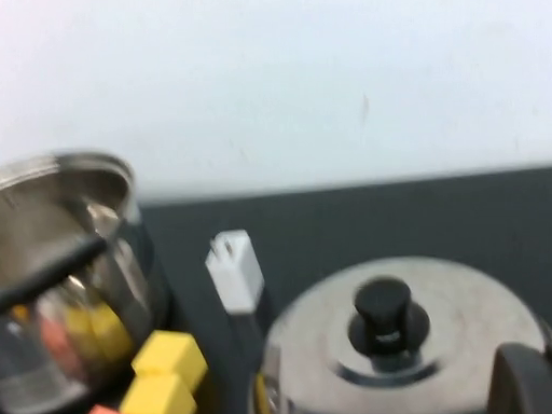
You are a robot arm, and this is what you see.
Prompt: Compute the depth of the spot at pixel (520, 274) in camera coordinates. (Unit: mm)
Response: Maybe 499 mm.

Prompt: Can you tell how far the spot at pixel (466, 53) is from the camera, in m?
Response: Estimated at 0.58 m.

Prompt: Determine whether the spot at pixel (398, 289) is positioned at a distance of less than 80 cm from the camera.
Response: Yes

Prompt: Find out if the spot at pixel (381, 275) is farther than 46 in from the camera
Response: No

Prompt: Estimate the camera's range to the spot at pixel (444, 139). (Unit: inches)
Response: It's 25 in away.

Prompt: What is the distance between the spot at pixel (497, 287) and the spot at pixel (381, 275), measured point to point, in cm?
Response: I get 8 cm.

